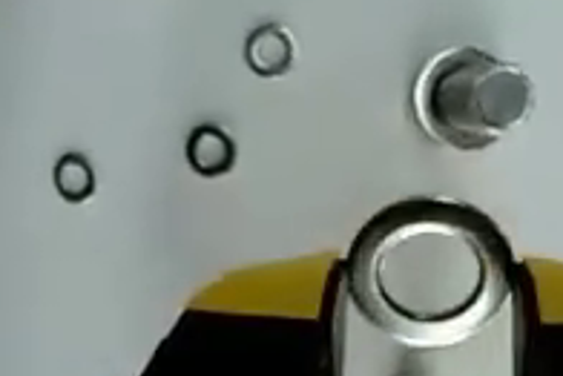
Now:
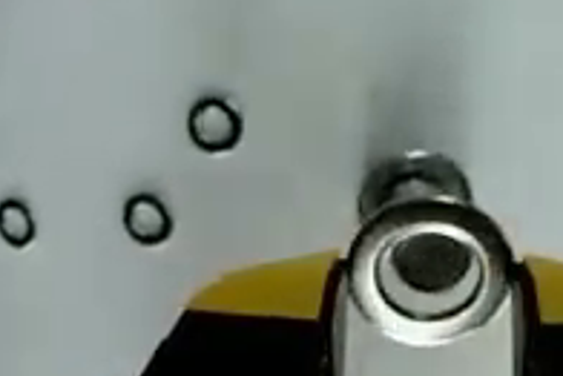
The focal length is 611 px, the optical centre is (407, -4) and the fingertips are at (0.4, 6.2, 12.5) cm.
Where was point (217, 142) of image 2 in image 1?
[272, 67]
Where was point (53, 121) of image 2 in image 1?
[110, 71]
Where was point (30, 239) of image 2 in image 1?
[89, 192]
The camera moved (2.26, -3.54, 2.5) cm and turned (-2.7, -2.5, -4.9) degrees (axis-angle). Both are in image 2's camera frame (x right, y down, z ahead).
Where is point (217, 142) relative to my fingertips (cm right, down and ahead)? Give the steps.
Match in image 1: (272, 67)
Lens distortion: significant, but it mostly cancels in the depth
Corrected for the turn = (272, 67) rotated by (2.7, 2.5, 4.9) degrees = (296, 27)
Shift in y = 27 - 142 = -115 px
Pixels from centre = 27 - (-4) = 31 px
Depth = (focal length · move down - pixels from centre · move ahead) / shift = (611 · (-3.54) - 31 · 2.5) / (-115) = (-2162.94 - 77.5) / (-115) = -2240.44 / (-115) = 19.5 cm
Right of the camera ≈ -6.4 cm
Down from the camera ≈ 4.9 cm
Offset = (right, down, depth) - fingertips = (-6.4, 4.9, 19.5) - (0.4, 6.2, 12.5) = (-6.8, -1.3, 7.0) cm
Is that point where the fingertips would close? no
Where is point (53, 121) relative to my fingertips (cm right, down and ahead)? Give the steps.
Match in image 1: (110, 71)
Lens distortion: too large to triangulate
Depth by eye ≈ 18.4 cm
Right of the camera ≈ -12.4 cm
Down from the camera ≈ 4.4 cm
Offset = (right, down, depth) - fingertips = (-12.4, 4.4, 18.4) - (0.4, 6.2, 12.5) = (-12.8, -1.8, 5.9) cm
Is that point where the fingertips would close? no
